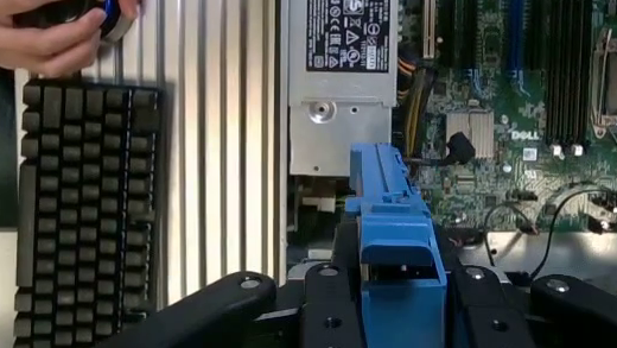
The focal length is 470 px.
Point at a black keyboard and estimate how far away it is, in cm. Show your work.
Position in the image: (88, 223)
Edges: (19, 231), (155, 239)
Apparent span = √((155 - 19)² + (239 - 231)²) = 136 px
Real span ≈ 12.2 cm
Distance = focal length × real span / apparent span = 470 × 12.2 / 136 = 42.2 cm
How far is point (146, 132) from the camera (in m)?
0.431
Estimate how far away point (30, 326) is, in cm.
43.0
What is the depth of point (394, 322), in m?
0.111
